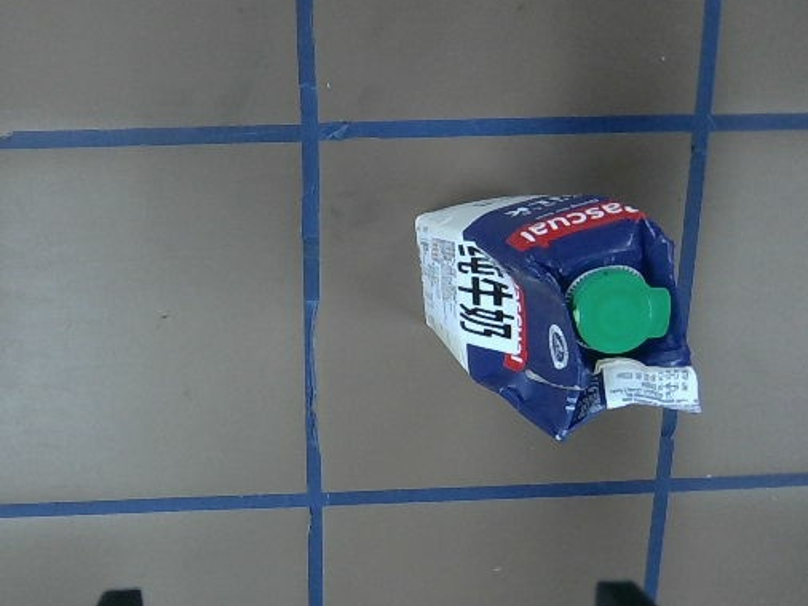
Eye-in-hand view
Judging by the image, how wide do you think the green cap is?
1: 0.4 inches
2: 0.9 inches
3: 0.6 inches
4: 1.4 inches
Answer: 4
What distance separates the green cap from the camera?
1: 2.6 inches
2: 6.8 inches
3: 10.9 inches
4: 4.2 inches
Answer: 3
